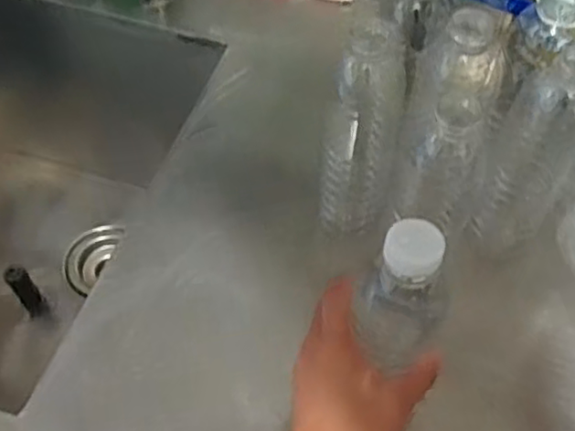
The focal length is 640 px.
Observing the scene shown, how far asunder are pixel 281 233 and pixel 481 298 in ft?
0.604

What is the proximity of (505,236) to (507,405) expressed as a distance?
14.3 centimetres

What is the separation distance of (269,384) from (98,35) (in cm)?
55.1

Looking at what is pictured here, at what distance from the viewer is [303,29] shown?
2.319 feet

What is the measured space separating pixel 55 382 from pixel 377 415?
26.3 centimetres

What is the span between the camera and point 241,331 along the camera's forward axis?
52.9 cm

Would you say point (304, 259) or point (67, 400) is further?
point (304, 259)

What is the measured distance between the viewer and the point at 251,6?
0.741 m

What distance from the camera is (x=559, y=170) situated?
51.0cm

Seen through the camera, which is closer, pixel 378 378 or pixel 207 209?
pixel 378 378

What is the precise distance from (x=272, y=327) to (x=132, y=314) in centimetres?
11.7

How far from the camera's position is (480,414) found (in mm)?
495

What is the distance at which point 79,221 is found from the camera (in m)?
1.092

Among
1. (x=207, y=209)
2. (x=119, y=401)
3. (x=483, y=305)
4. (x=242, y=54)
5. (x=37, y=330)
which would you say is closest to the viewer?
(x=119, y=401)

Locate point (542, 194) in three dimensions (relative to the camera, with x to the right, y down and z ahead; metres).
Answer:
(0.211, -0.018, 0.524)

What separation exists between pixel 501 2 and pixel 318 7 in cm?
27.1

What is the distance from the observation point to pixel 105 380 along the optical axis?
19.70 inches

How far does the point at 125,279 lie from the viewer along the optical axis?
562mm

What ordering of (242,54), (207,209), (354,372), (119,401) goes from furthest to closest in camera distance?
(242,54) → (207,209) → (119,401) → (354,372)

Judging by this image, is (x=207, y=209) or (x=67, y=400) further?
(x=207, y=209)

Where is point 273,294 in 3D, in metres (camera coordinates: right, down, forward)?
(-0.012, 0.067, 0.545)

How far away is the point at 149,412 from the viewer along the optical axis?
0.490 m

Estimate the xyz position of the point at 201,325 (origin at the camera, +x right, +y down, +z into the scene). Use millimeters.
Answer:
(-71, 91, 532)
